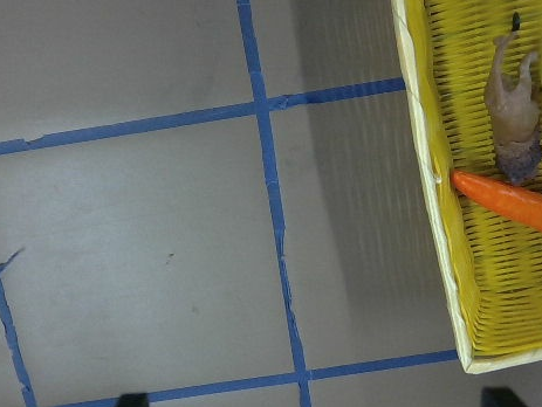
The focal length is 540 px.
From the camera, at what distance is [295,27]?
406 millimetres

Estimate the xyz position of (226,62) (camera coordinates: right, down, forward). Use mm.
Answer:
(-34, -107, 412)

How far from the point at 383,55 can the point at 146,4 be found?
0.18 meters

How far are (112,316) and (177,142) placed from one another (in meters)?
0.16

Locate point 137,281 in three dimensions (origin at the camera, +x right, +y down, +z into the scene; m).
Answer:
(-0.112, 0.065, 0.455)

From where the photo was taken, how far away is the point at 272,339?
0.47m

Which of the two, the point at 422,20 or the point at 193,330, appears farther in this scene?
the point at 193,330

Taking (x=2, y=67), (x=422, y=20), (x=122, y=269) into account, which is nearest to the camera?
(x=422, y=20)

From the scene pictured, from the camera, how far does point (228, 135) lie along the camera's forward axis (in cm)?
42.5

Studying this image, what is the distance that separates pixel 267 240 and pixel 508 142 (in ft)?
0.64

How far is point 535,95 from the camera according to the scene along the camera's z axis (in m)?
0.41

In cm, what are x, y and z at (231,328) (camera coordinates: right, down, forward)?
(-3.4, 10.7, 46.5)

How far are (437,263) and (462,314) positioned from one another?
7.1 cm

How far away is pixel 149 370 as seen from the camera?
0.47 m

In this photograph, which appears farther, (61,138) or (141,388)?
(141,388)

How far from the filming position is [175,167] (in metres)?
0.43

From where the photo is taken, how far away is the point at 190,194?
43.7 centimetres

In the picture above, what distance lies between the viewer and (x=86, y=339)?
1.536 feet

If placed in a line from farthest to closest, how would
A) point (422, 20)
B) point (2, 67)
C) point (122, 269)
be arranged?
1. point (122, 269)
2. point (2, 67)
3. point (422, 20)

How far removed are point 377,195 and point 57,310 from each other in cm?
28.5

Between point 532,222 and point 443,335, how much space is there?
0.13m

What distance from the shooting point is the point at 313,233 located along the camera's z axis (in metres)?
0.44
